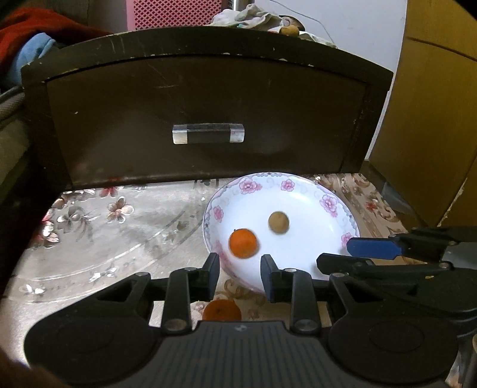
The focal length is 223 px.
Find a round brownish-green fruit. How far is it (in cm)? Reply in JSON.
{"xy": [278, 222], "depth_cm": 25.8}
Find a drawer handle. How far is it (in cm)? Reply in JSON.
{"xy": [209, 133], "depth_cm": 26.2}
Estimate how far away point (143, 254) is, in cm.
23.4
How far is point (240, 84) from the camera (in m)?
0.241
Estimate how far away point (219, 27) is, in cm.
18.5
